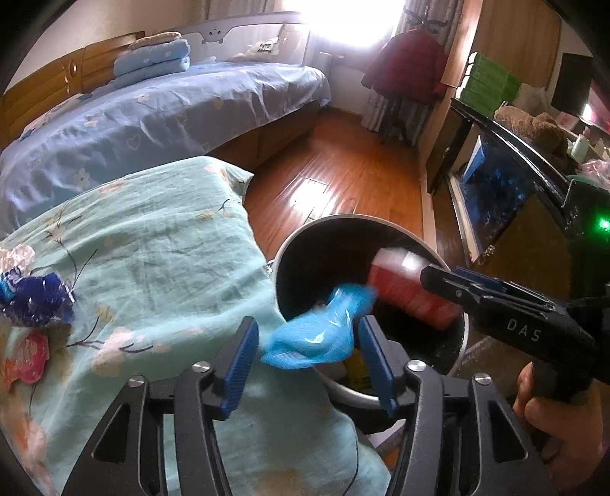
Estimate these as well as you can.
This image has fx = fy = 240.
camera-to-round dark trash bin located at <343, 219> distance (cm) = 26
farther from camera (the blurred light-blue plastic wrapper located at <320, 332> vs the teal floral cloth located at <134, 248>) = teal floral cloth
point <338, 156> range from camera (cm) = 138
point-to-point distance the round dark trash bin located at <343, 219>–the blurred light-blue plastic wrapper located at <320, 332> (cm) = 17
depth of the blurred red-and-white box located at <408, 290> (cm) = 19
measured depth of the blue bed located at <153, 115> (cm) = 37
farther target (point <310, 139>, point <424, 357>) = point <310, 139>
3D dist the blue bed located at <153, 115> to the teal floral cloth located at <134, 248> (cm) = 44
